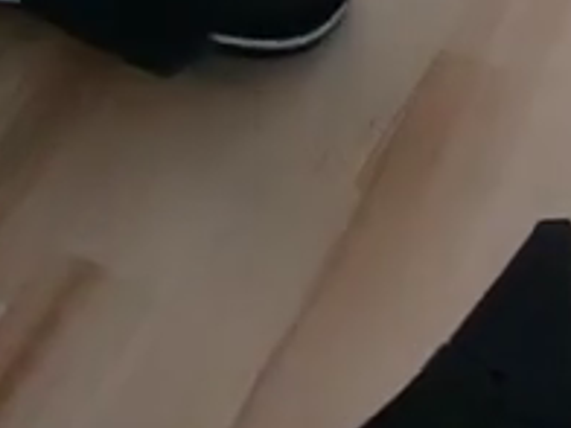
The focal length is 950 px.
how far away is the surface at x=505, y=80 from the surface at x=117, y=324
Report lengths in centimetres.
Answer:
17.4cm
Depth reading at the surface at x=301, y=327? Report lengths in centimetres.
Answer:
34.6cm
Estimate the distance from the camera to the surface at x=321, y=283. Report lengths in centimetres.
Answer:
35.2cm
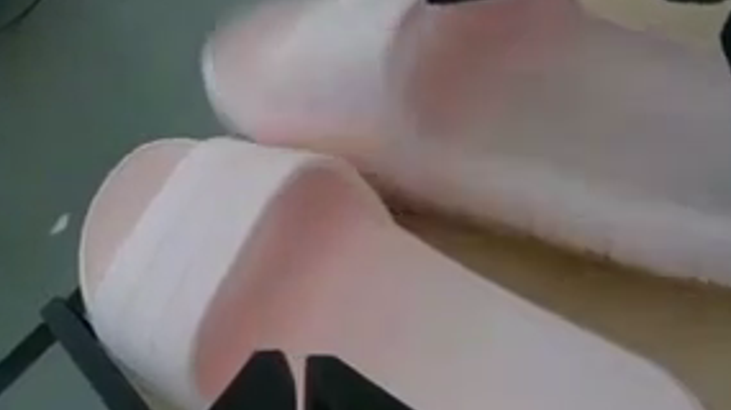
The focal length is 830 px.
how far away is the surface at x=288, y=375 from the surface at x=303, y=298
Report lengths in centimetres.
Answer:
18.7cm
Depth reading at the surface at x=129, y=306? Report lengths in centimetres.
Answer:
28.3cm
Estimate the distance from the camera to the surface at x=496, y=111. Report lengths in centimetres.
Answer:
30.2cm
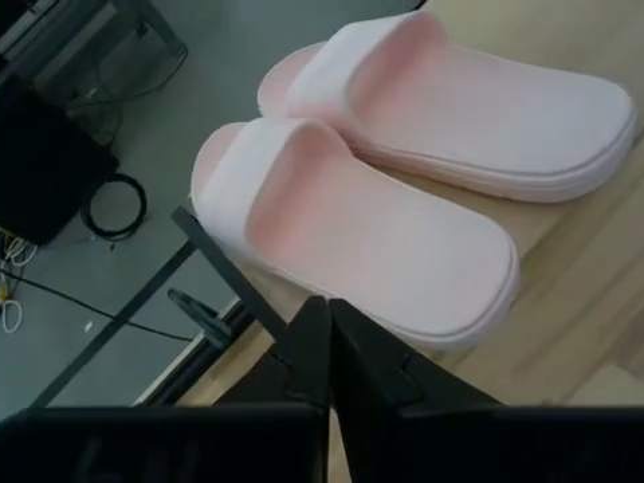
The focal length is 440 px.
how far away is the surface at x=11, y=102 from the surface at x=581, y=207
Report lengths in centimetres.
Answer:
204.3cm
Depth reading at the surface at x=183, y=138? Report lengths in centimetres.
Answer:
203.3cm
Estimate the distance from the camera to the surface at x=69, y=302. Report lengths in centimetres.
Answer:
179.8cm
